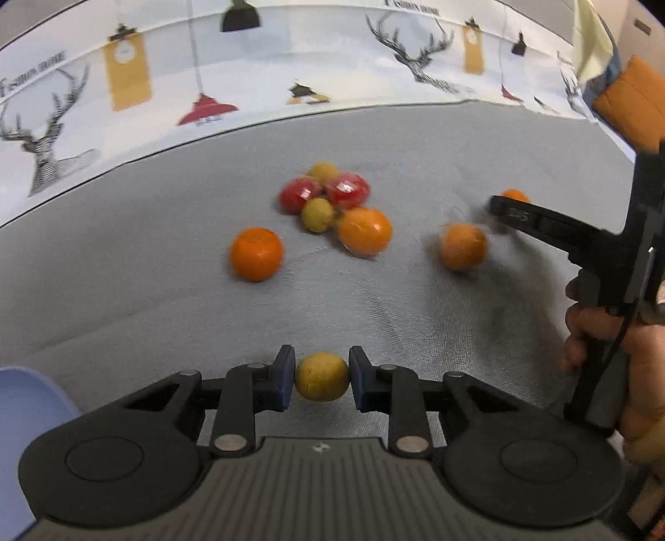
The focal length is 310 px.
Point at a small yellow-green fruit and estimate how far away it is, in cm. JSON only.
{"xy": [322, 378], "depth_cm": 12.4}
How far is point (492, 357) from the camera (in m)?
0.181
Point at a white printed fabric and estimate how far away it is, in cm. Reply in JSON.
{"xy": [249, 83], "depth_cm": 36.2}
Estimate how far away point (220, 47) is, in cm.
32.1
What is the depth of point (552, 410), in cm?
15.7
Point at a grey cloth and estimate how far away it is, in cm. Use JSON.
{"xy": [374, 300], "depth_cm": 20.6}
